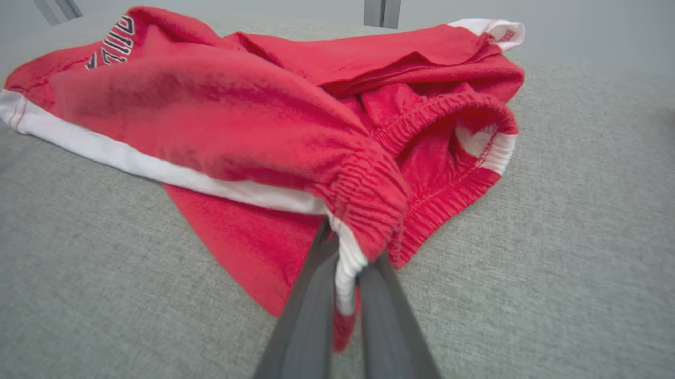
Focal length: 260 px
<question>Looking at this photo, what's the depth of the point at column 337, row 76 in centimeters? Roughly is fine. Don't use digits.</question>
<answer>Sixteen centimetres</answer>
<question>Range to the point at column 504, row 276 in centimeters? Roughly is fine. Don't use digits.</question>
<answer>Eleven centimetres</answer>
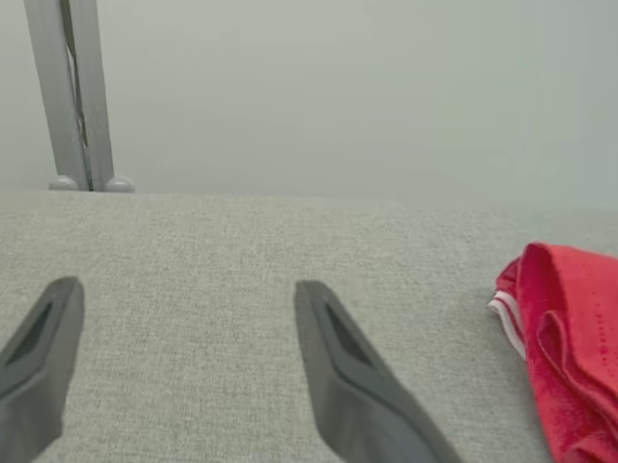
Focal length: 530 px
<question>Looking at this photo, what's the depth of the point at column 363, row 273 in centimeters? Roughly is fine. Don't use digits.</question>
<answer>Thirty centimetres</answer>
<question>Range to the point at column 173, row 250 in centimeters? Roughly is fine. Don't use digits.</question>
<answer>Thirty centimetres</answer>
